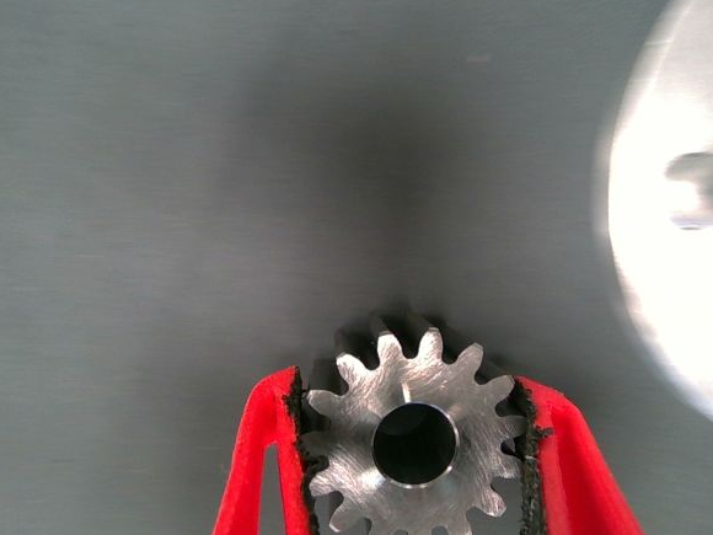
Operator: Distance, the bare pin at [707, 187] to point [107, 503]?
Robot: Around 6 inches, point to point.
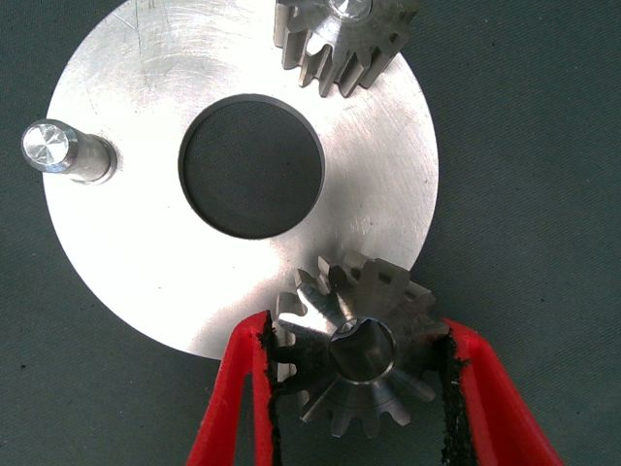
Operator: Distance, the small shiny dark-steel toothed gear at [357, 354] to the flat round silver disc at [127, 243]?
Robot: Around 3 inches, point to point.
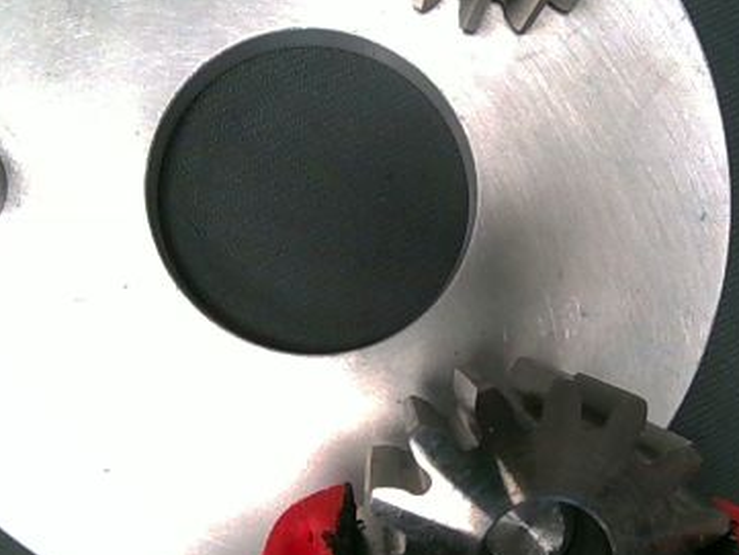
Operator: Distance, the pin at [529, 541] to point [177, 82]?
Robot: Around 3 inches, point to point.
